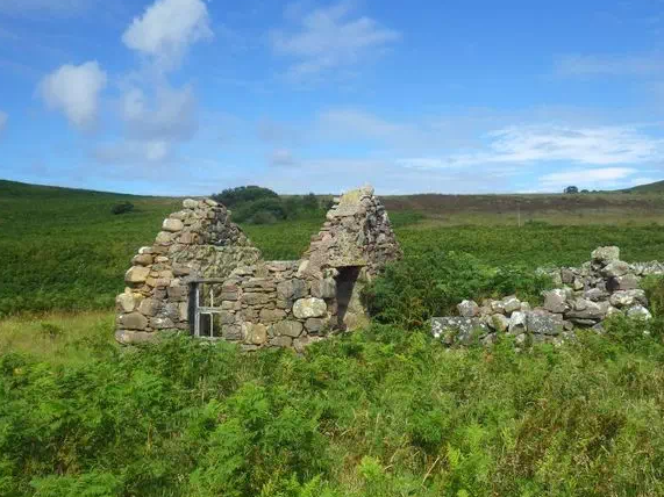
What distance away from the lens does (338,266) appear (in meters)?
11.5

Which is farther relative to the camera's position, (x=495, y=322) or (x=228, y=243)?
(x=228, y=243)

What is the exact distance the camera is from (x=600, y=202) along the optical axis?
74438 millimetres

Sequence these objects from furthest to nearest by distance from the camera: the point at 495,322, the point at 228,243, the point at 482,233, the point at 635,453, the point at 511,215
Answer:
the point at 511,215
the point at 482,233
the point at 228,243
the point at 495,322
the point at 635,453

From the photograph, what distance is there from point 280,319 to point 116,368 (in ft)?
13.1

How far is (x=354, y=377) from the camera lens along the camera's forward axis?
7196 mm

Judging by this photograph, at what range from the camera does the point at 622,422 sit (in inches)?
200

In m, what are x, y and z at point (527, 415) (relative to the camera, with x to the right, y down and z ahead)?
(1.83, 1.57, 5.59)

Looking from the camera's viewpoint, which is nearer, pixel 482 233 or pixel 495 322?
pixel 495 322

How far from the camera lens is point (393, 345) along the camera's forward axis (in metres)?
8.59

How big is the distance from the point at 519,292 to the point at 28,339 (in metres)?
10.5

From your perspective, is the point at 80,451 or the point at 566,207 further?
the point at 566,207

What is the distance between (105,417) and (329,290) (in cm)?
606

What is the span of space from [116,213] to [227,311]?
69.6 m

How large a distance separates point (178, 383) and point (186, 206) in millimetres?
6678

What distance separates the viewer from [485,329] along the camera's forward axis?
1031 cm

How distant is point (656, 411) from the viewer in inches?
208

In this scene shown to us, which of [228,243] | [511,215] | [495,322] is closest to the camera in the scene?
[495,322]

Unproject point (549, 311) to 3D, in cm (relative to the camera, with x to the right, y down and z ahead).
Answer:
(377, 110, 1031)

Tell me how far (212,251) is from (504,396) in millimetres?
8027

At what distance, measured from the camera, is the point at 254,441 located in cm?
463

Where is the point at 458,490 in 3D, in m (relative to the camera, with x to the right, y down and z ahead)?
(0.90, 1.72, 4.26)

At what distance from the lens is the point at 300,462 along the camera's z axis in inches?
182
